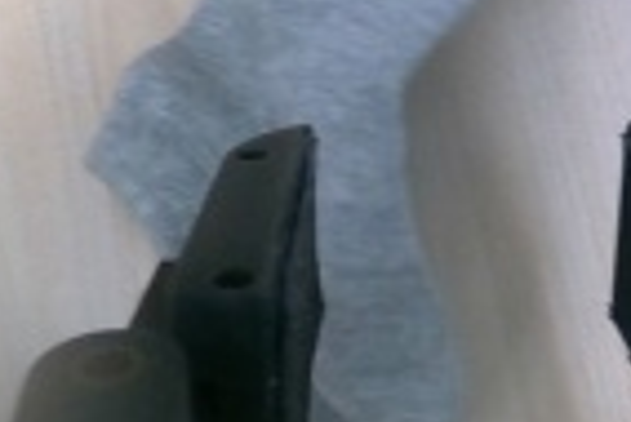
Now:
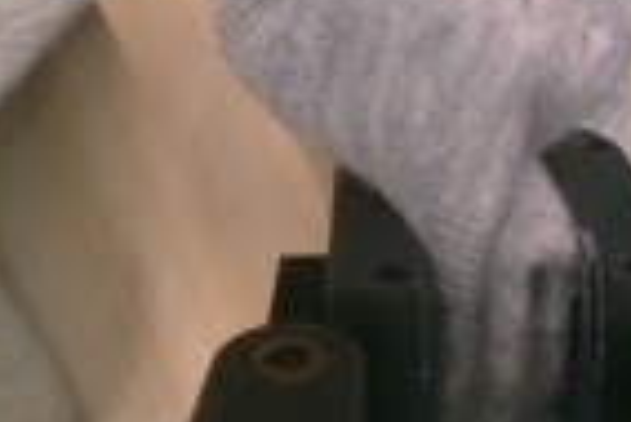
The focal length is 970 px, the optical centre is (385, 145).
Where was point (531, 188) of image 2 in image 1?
out of view
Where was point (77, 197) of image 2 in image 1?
[476, 137]
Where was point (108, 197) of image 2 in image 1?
[518, 143]
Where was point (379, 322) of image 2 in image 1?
on the gripper
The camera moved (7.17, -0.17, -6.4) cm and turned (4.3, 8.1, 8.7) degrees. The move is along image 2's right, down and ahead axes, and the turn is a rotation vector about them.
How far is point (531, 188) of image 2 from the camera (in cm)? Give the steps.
Match in image 1: out of view, so can't triangulate
Depth by eye ≈ 9.1 cm
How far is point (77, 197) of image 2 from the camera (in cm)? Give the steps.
Match in image 1: (476, 137)
Lens distortion: small
With the camera's turn undone = (476, 137) rotated by (-4.3, -8.1, -8.7) degrees = (342, 206)
Parallax in x = 342 - 77 = 265 px
Pixels from centre = 342 - 385 = -43 px
Depth = (focal length × move right - pixels from centre × move ahead) / parallax = (970 × 7.17 - (-43) × (-6.4)) / 265 = (6954.9 - 275.2) / 265 = 6679.7 / 265 = 25.2 cm
